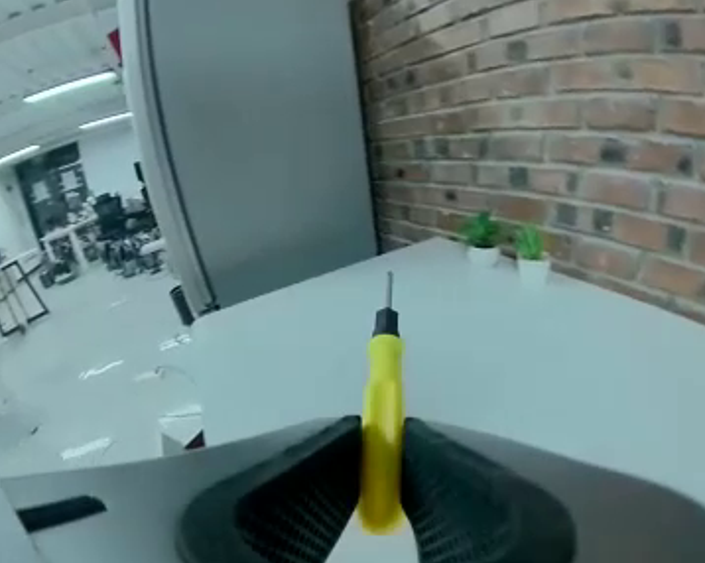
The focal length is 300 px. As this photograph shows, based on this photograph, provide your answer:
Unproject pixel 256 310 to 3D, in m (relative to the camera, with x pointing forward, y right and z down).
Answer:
(0.534, -0.175, 0.052)

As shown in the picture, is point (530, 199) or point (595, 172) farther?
point (530, 199)

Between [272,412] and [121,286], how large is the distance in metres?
3.735

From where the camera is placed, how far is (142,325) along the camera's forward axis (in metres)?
2.120

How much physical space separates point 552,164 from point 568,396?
0.387 meters

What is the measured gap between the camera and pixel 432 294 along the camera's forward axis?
1.594 feet

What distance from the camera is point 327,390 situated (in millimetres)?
328

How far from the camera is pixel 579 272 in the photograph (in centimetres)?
44.2

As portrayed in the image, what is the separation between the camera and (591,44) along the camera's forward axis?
0.940 ft

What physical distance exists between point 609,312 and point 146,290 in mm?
3509

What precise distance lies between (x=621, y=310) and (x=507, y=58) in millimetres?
470

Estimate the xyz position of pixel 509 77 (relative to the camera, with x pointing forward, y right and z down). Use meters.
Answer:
(0.427, 0.273, -0.368)

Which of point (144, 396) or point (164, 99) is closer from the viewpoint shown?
point (164, 99)

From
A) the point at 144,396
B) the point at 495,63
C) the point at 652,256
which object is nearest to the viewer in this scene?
the point at 652,256

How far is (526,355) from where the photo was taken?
315 mm

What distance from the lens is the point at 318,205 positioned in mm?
761

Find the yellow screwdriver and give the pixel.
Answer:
(383,390)

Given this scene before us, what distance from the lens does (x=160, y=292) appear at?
8.804 feet
